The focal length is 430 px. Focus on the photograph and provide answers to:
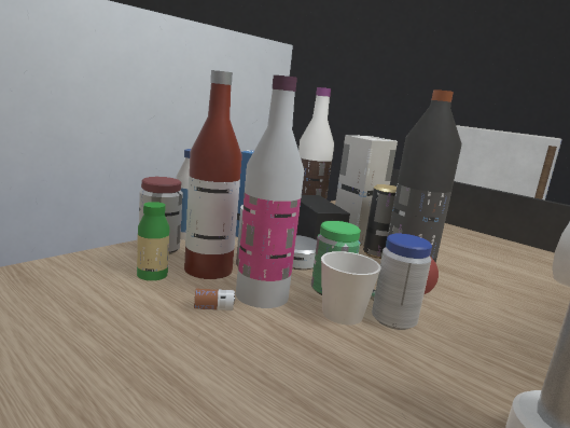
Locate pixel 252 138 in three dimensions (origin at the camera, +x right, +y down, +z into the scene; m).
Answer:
(-0.104, -0.241, 1.367)

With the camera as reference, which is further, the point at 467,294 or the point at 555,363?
the point at 467,294

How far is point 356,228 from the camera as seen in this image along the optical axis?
2.069 ft

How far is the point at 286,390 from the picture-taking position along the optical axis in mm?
424

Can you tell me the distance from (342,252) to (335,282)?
69 millimetres

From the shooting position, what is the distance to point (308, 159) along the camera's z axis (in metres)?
0.92

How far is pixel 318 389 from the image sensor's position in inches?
16.97

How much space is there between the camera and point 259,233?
21.75 inches

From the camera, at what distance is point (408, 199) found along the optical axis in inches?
27.74

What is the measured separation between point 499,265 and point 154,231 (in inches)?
26.06

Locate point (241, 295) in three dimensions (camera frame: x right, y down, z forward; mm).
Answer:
(-59, 112, 587)

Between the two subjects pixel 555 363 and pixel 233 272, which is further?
pixel 233 272

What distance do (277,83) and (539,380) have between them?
458 mm

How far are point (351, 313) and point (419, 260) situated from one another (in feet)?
0.36

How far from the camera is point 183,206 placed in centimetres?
77.8

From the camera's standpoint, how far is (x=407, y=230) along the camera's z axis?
713 millimetres

